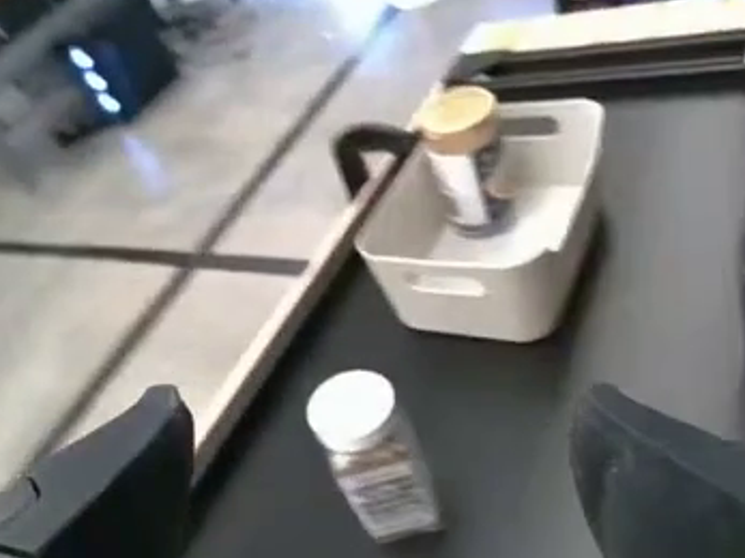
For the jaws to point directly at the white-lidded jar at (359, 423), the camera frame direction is down.
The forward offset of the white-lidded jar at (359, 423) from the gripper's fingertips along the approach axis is 25.8cm.
